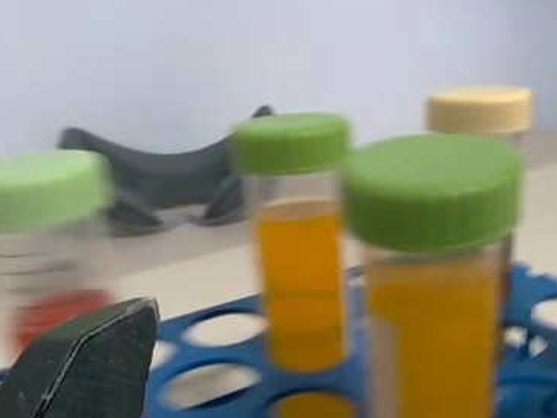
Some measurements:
Q: What's the depth to the spot at column 75, row 290 in centimetres? Digits only.
A: 17.0
Q: What depth would a depth sensor at the camera report for the spot at column 103, row 408 in centimetres? Digits only.
A: 7.5
Q: What's the length of the vector from the spot at column 491, row 133 to the spot at column 84, row 186 in centimetres? Digits only.
A: 13.2
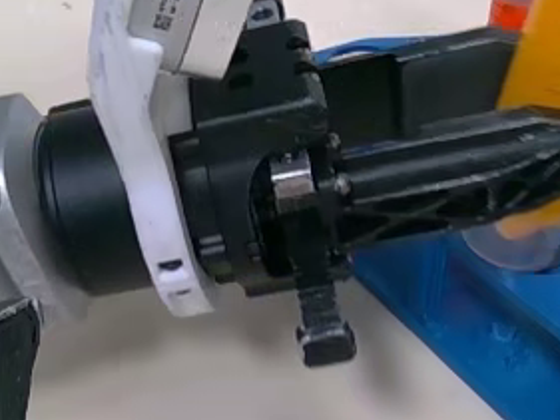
Q: What's the depth to the spot at column 108, row 64 in centimetres? Digits only.
A: 15.2
Q: What depth would a depth sensor at the camera report for the spot at column 234, row 237 in centimetres? Digits only.
A: 17.3
Q: What's the length of the vector from the spot at column 389, row 178 to the spot at column 557, row 255 in centimetres? Digits only.
A: 7.4
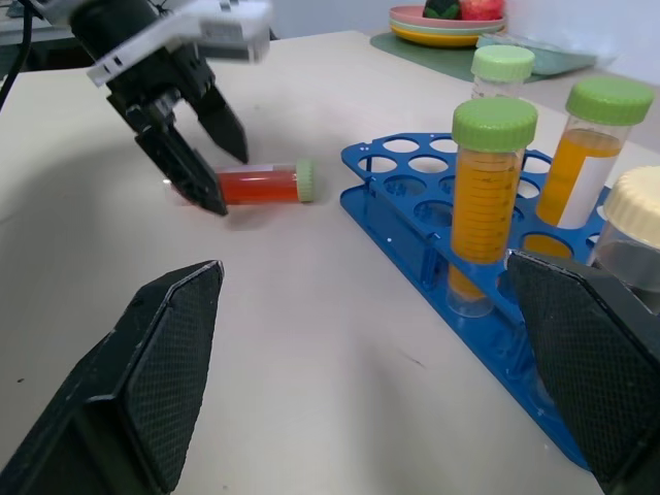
Q: What's the depth to the spot at column 150, row 42 in centimetres? Digits only.
A: 23.1
Q: What depth would a depth sensor at the camera report for the spot at column 177, row 308 in centimetres? Digits only.
A: 7.4
Q: What's the length of the vector from the spot at column 384, row 230 to the spot at column 463, row 427 in centimetres? Digits only.
A: 13.7
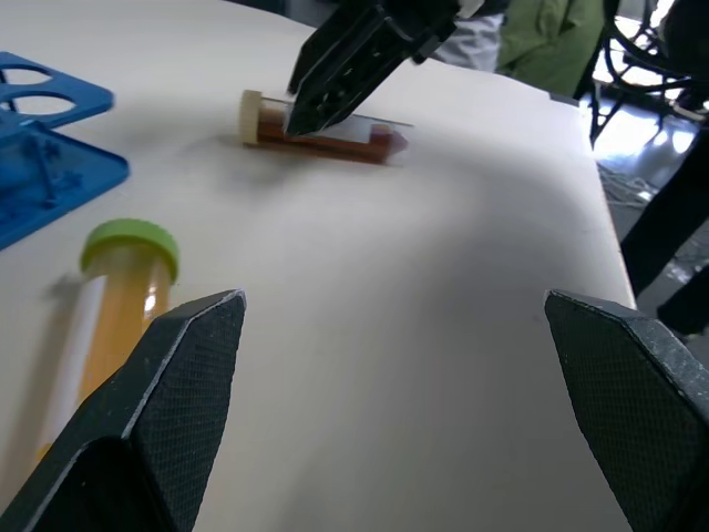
Q: What's the depth to the spot at column 260, row 191 in centimetres? Digits only.
A: 25.4
Q: What depth would a depth sensor at the camera report for the spot at column 83, row 426 in centimetres? Digits only.
A: 5.6
Q: What's the length of the vector from the spot at column 111, row 94 to the spot at column 600, row 349 in centimetres? Digits only.
A: 23.9
